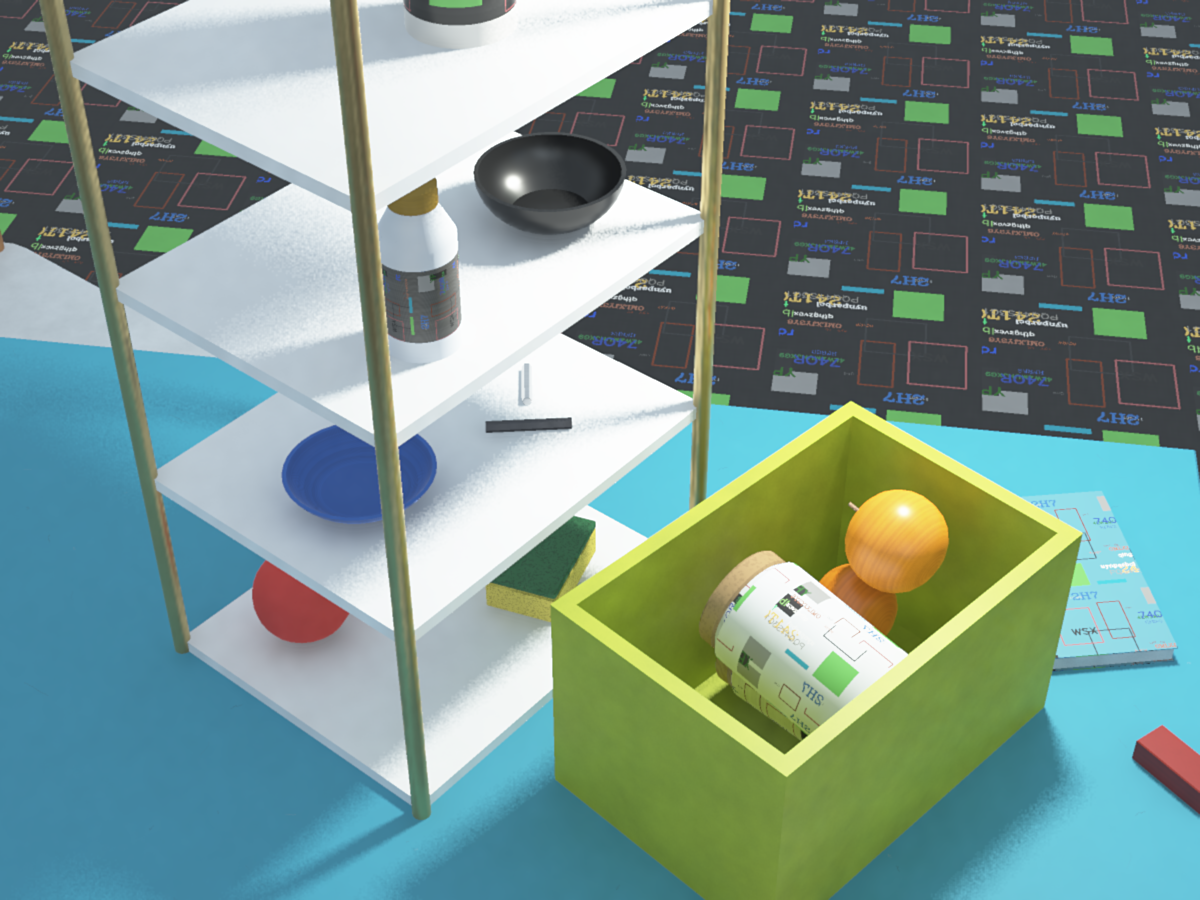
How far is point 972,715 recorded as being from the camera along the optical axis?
4.110ft

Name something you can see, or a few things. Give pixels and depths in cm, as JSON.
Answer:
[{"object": "sponge", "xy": [545, 571], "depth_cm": 140.0}, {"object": "bottle", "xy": [420, 277], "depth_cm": 108.3}]

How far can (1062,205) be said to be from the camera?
305.9 centimetres

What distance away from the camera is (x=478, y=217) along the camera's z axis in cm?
124.8

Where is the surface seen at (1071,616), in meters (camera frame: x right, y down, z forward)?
(0.355, 0.125, 1.401)

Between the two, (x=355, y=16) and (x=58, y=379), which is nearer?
(x=355, y=16)

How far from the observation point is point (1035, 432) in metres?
2.603

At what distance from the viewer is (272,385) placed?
44.01 inches

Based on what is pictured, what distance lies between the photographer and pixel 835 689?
118.3 cm

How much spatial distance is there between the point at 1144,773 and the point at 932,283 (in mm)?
1662

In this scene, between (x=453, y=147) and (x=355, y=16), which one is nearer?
(x=355, y=16)

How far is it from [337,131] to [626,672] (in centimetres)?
37.9

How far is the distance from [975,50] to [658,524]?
222.8 centimetres

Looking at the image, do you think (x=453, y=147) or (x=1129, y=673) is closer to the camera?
(x=453, y=147)

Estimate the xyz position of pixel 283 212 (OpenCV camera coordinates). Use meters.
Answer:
(-0.213, -0.160, 1.253)

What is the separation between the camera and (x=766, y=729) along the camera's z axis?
1330mm

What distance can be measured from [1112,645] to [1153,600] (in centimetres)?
6.3

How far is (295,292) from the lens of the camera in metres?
1.180
